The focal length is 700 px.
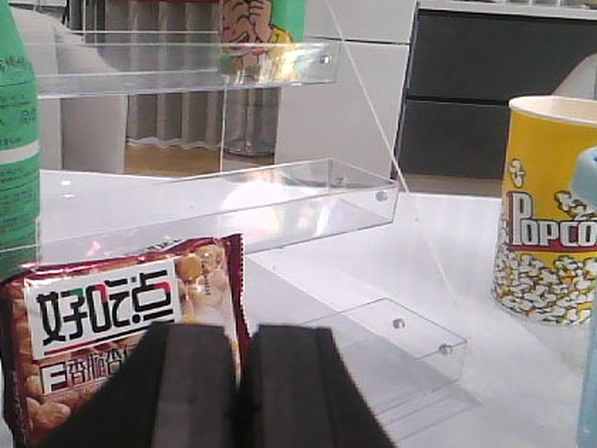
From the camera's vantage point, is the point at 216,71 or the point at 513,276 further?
the point at 513,276

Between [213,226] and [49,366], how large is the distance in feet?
0.422

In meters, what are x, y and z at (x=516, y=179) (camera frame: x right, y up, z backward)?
(0.180, 0.037, -0.598)

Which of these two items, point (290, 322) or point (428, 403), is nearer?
point (428, 403)

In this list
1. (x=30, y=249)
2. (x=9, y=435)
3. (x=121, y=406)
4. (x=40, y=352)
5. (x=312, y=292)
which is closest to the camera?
(x=121, y=406)

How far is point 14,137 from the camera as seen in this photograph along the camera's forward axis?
0.336m

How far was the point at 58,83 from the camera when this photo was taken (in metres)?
0.409

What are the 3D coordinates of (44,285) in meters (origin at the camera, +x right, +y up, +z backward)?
(-0.120, -0.029, -0.322)

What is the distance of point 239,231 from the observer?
438mm

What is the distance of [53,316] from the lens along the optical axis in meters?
0.323

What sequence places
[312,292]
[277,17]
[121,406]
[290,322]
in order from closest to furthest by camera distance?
[121,406]
[277,17]
[290,322]
[312,292]

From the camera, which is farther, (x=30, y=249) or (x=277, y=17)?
(x=277, y=17)

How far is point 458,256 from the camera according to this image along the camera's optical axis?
2.475 feet

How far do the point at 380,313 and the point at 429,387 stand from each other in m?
0.114

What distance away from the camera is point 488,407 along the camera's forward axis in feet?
1.608

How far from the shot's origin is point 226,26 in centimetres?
52.4

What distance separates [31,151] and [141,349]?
27.9 centimetres

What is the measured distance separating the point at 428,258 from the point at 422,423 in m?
0.298

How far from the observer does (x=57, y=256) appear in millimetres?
353

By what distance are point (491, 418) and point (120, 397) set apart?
43.3 cm

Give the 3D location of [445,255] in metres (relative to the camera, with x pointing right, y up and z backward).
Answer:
(0.155, -0.033, -0.756)

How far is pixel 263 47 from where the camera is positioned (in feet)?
1.624

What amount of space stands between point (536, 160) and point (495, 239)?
249 mm
